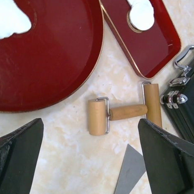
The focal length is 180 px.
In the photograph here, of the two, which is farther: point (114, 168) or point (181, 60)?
point (181, 60)

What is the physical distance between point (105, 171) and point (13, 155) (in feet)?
0.937

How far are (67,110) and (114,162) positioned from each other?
14.3cm

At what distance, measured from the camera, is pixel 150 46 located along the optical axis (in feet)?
1.381

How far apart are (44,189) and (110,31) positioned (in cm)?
31.4

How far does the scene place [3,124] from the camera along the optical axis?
0.869 ft

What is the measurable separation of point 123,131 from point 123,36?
0.201 m

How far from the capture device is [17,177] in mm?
97

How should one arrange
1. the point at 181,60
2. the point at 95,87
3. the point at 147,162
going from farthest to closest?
1. the point at 181,60
2. the point at 95,87
3. the point at 147,162

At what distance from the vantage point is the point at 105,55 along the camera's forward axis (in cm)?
36.0

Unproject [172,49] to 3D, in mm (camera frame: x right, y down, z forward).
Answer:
(189, -118, 452)

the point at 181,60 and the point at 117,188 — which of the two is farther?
the point at 181,60

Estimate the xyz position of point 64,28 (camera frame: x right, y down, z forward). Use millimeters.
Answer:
(-57, -121, 318)

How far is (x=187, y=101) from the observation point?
14.82 inches

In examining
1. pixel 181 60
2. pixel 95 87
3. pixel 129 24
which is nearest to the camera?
pixel 95 87

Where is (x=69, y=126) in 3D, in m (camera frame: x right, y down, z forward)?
(-0.049, 0.053, 0.315)

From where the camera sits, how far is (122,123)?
1.221 feet

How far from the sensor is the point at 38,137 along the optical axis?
0.135 metres

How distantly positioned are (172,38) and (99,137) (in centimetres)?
30.8

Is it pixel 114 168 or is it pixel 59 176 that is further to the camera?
pixel 114 168

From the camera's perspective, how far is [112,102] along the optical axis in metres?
0.363

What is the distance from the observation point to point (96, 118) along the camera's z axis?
0.321 meters

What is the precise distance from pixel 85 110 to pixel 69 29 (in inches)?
5.79
